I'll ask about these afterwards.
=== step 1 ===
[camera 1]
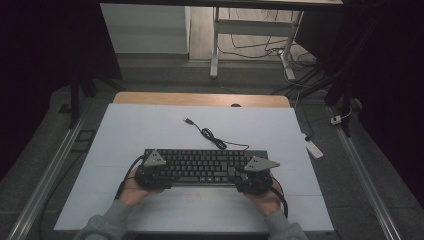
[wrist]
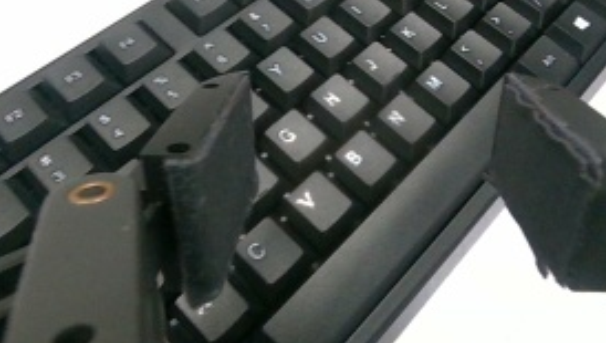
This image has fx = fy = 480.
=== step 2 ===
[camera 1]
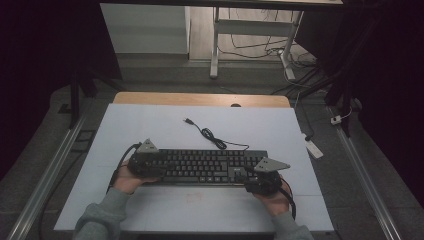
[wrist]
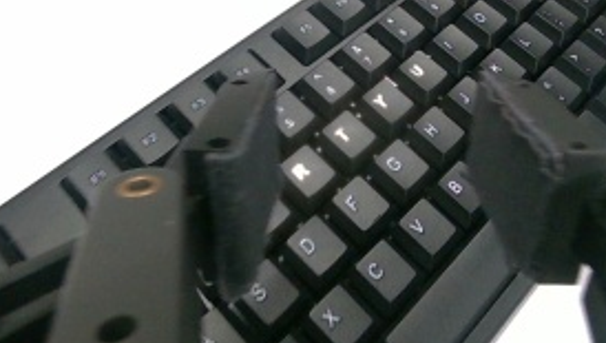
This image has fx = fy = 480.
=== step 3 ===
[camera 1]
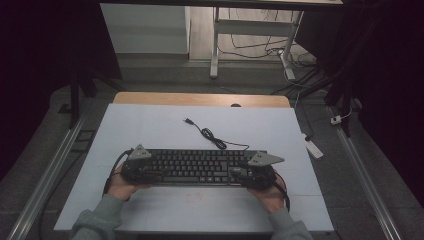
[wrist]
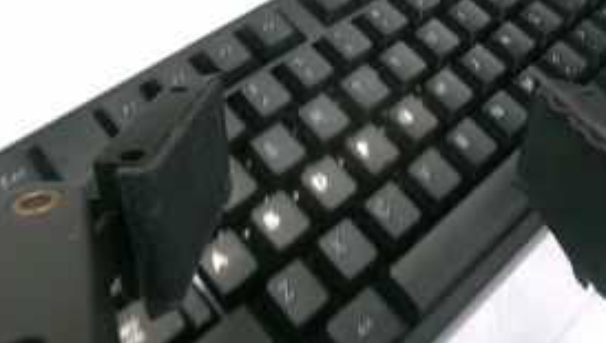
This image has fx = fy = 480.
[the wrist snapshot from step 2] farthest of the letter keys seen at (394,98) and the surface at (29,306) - the letter keys seen at (394,98)
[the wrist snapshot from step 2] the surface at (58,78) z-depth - 19 cm
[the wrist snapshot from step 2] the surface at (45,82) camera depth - 19 cm
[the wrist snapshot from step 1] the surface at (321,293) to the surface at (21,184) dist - 9 cm
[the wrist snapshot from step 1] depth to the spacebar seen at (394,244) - 13 cm
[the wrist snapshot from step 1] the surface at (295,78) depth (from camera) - 15 cm
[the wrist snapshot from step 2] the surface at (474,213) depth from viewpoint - 15 cm
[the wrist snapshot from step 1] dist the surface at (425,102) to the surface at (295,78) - 4 cm
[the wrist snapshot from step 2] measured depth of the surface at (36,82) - 19 cm
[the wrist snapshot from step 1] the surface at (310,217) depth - 13 cm
